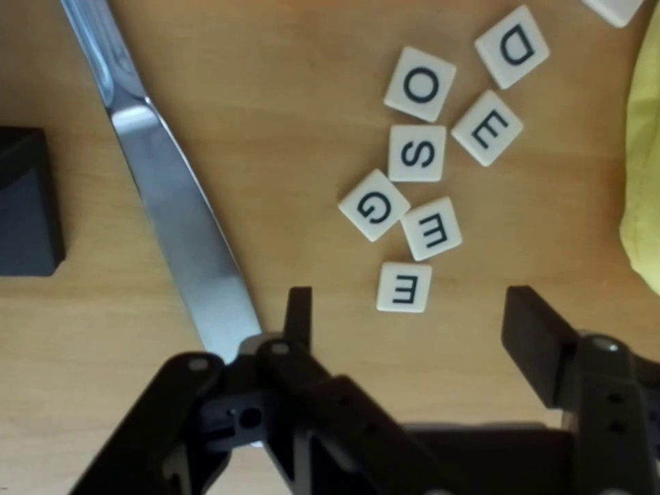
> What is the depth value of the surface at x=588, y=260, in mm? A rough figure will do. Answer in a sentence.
The z-distance from the camera to the surface at x=588, y=260 is 196 mm.
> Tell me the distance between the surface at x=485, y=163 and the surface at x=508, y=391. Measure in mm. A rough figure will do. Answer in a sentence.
The real-world distance between the surface at x=485, y=163 and the surface at x=508, y=391 is approximately 99 mm.
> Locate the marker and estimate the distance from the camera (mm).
I don't see a marker.
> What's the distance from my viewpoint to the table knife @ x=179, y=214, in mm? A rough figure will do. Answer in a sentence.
Looking through the camera, the table knife @ x=179, y=214 is about 163 mm away.
